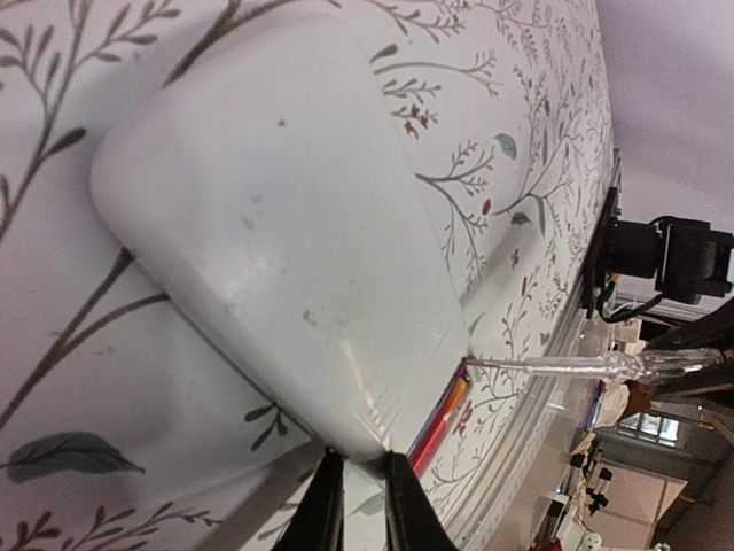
Camera-to-point (660,443) range? In inches, please. Just the number.
105.3
Camera-to-point (380,346) range? In inches, please. Just the number.
3.4
Camera-to-point (272,279) range? In inches, please. Just the number.
2.5
Camera-to-point (556,220) range? In inches, please. Just the number.
9.3
Camera-to-point (68,62) range? In inches, please. Just the number.
1.7
Camera-to-point (112,251) range? In inches, please. Just the number.
2.2
